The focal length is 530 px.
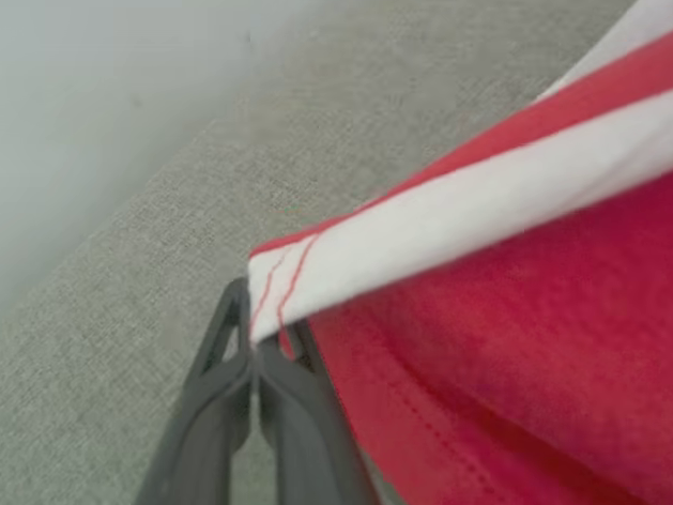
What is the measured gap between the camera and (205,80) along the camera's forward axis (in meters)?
0.31

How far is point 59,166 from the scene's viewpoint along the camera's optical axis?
264 millimetres

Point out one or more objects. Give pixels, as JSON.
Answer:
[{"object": "garment", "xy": [635, 351]}]

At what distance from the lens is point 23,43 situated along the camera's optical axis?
8.68 inches

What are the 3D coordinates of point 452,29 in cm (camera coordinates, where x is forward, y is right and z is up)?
(21.1, 4.4, 8.7)

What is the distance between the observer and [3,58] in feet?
0.71

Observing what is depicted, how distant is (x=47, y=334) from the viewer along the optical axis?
171 mm

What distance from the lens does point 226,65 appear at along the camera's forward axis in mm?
319

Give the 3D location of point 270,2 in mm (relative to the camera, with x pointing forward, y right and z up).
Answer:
(321, -42, 156)

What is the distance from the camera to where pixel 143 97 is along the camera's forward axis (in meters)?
0.28

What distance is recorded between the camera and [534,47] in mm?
194
